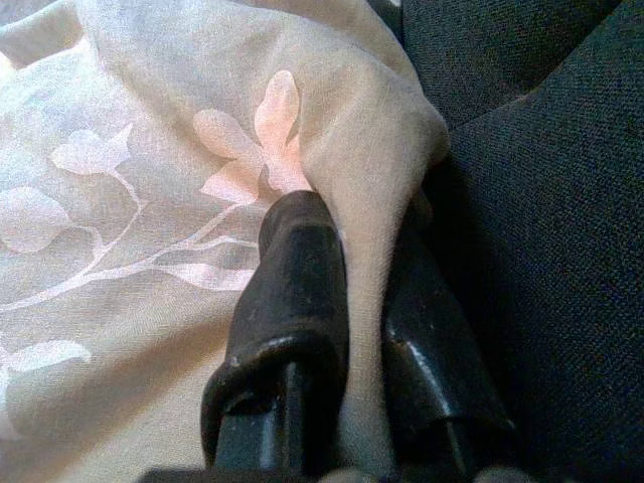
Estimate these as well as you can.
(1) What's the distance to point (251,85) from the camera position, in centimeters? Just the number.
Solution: 10
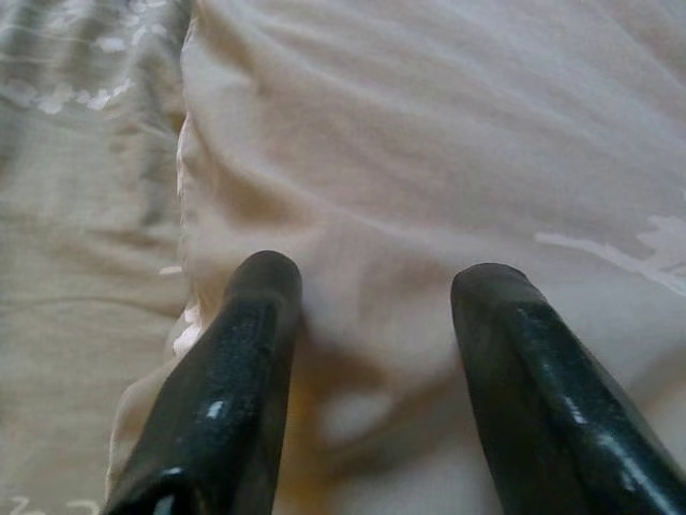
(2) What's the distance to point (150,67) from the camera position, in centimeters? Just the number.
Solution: 23
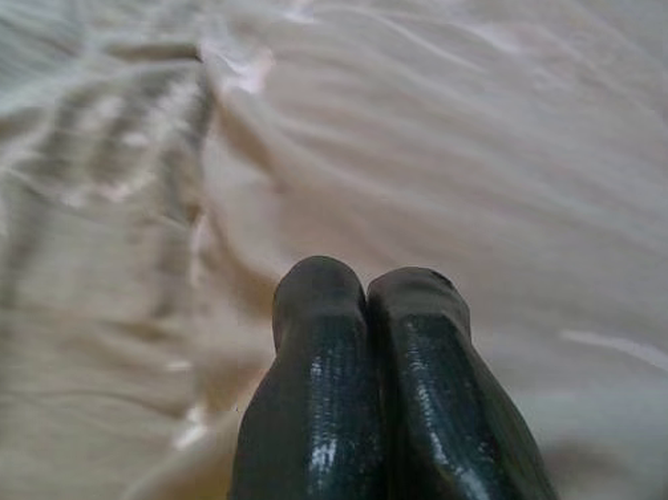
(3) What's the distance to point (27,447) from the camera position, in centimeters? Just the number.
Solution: 20
